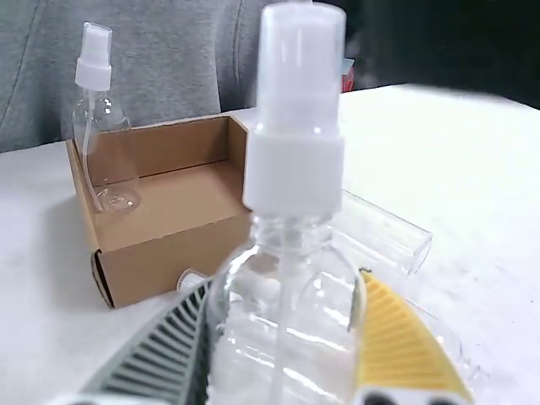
farther of point x=141, y=166 and point x=121, y=272	Point x=141, y=166.
point x=17, y=368 camera distance	24.9 cm.
point x=137, y=139 observed depth	40.0 cm.
direct distance point x=17, y=368–point x=141, y=166	22.8 cm.
